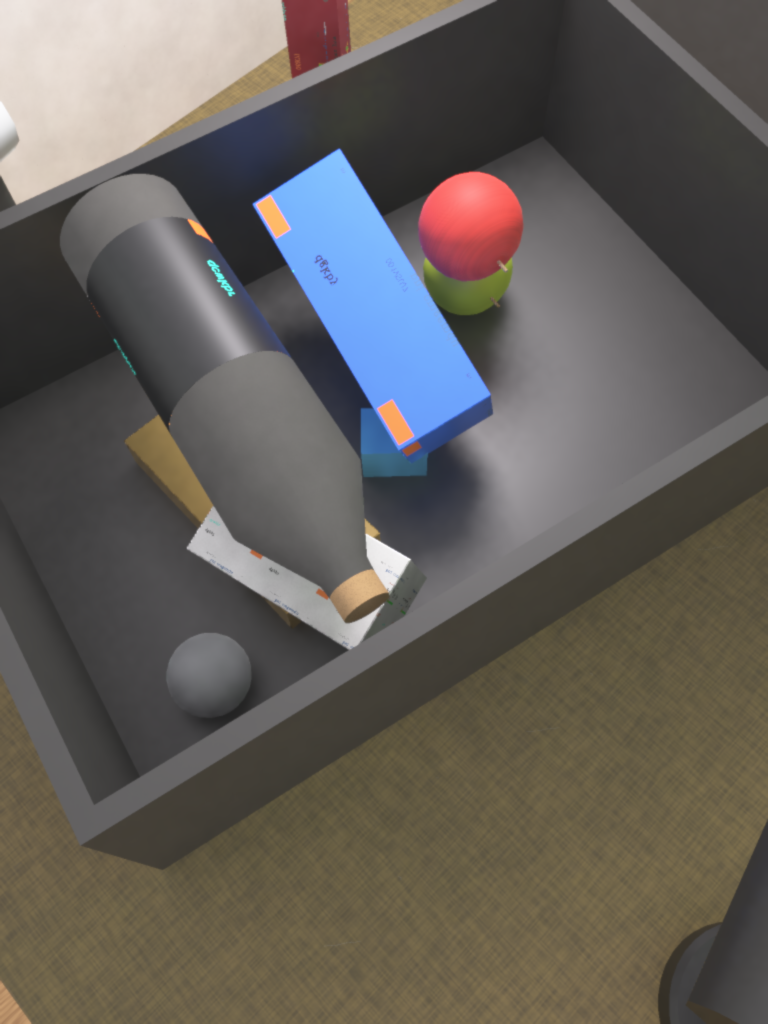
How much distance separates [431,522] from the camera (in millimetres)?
710

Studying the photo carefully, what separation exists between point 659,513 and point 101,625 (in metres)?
0.398

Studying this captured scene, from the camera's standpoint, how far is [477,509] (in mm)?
713

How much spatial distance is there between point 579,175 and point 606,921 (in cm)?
62.1

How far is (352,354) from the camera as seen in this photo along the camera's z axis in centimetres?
64.4

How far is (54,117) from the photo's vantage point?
1.011 metres

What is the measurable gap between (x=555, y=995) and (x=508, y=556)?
0.283 meters

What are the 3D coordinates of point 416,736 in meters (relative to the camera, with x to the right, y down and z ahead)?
(0.022, 0.155, 0.646)

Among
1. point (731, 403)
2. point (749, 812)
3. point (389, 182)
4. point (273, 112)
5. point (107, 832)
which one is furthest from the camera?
point (389, 182)

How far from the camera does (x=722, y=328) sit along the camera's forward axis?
777 mm

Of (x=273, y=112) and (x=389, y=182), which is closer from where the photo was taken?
(x=273, y=112)

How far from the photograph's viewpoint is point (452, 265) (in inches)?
26.52

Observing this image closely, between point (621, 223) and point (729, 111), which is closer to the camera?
point (729, 111)

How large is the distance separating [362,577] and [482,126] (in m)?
0.482

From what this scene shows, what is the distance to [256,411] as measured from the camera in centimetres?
52.5

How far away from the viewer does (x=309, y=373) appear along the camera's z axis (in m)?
0.768

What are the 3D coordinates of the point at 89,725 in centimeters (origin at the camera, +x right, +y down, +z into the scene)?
(-17.8, 12.9, 56.7)

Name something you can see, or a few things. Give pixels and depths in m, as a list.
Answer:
- ball (209, 675): 0.608 m
